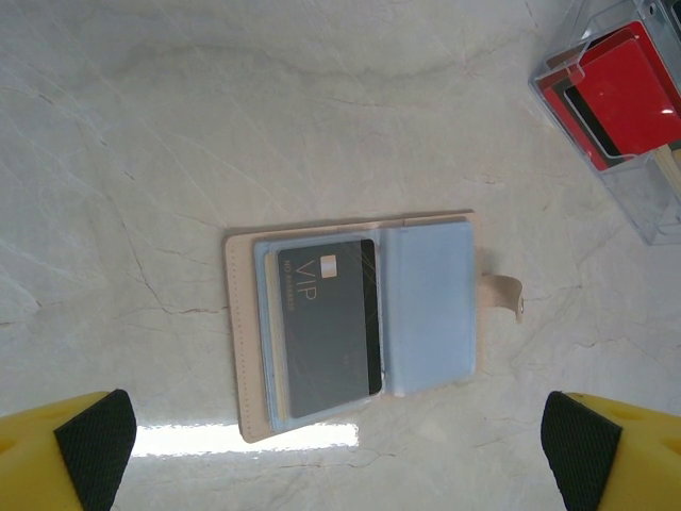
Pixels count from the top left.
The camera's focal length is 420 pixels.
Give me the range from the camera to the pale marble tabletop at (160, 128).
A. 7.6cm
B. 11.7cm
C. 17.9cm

C

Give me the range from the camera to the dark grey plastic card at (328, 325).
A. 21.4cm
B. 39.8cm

A

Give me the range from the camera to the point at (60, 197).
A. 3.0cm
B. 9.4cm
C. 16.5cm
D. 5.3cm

C

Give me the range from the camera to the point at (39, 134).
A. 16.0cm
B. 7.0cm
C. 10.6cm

A

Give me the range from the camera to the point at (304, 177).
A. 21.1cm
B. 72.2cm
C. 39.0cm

A

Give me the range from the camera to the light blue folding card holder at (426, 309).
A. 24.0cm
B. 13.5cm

A

